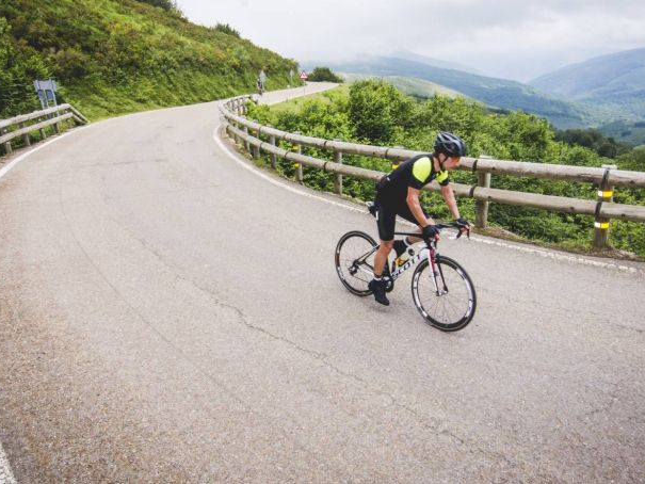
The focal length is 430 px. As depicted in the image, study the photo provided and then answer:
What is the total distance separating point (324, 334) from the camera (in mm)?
4334

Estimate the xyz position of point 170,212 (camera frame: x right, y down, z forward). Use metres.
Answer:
(-2.77, -0.53, 7.68)

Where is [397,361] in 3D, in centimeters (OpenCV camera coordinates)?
(66, 107, 393)

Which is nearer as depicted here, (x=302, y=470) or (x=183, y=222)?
(x=302, y=470)

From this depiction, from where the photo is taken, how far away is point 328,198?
8737 mm

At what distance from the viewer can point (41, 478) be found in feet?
8.92

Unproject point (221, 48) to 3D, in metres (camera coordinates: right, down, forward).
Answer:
(-9.56, -18.17, 40.13)

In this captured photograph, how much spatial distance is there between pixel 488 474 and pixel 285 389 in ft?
5.09

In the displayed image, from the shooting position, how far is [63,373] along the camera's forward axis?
3.66 metres

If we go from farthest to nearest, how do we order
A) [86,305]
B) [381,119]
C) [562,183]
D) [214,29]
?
[214,29], [562,183], [381,119], [86,305]

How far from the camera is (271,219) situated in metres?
7.48

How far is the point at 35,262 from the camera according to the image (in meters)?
5.62

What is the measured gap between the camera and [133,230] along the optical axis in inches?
267

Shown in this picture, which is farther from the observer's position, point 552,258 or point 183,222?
point 183,222

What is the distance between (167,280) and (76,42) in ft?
89.3

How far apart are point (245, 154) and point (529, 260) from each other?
31.1ft

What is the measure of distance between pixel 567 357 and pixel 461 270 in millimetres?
1150

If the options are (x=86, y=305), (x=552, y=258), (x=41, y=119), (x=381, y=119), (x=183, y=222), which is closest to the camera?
(x=86, y=305)

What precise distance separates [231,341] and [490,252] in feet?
12.8

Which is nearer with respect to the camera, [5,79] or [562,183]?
[5,79]

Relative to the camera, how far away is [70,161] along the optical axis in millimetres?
11634

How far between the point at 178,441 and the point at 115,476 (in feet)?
1.45

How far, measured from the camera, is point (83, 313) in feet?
14.8
